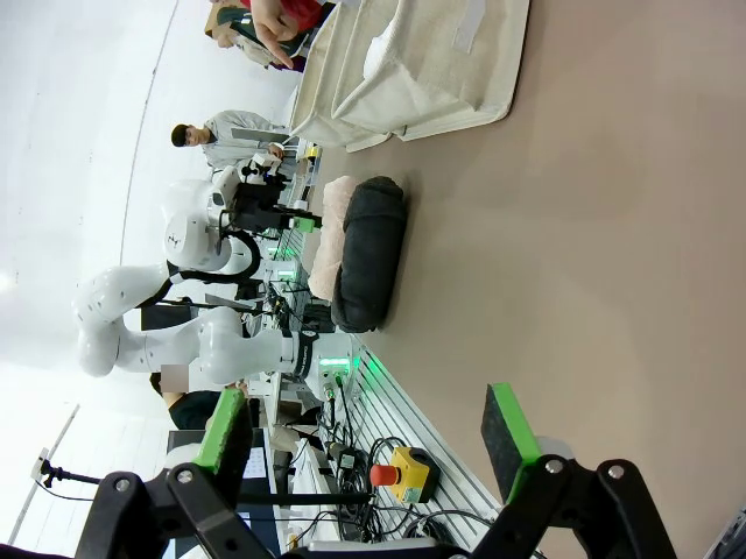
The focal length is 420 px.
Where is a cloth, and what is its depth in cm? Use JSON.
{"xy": [338, 192], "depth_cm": 69.7}
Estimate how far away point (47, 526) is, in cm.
202.1
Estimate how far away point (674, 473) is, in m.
0.176
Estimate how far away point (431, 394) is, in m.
0.441
